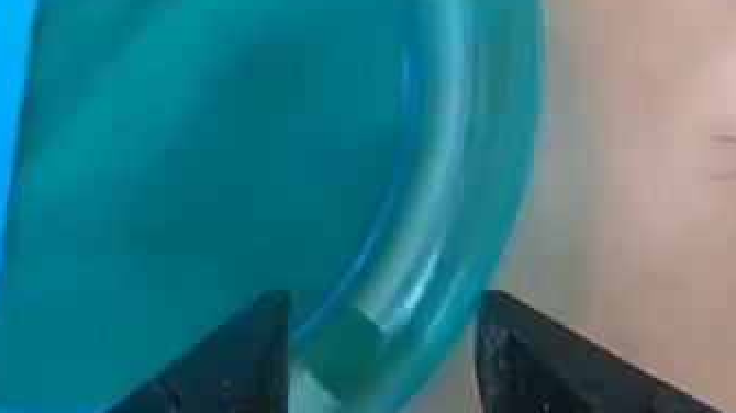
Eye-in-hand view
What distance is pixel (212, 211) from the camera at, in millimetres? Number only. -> 128
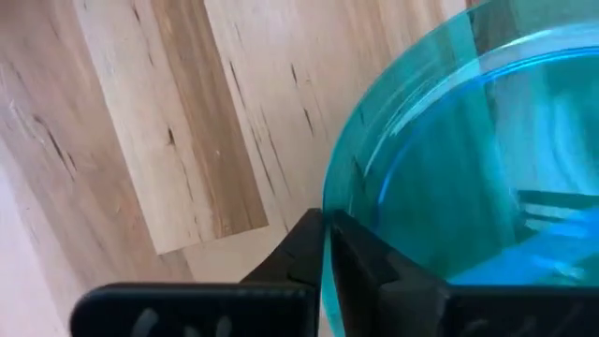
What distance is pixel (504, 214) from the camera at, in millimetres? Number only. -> 111
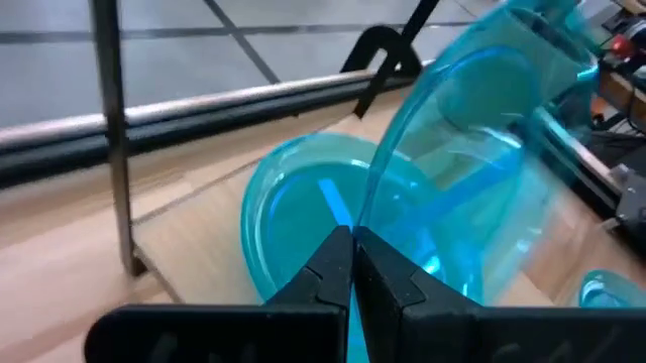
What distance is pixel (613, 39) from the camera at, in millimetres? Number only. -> 1234
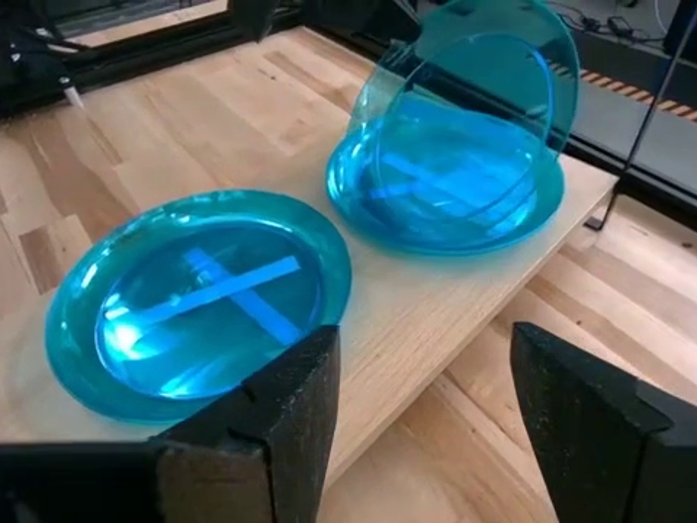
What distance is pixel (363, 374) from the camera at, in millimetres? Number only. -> 231
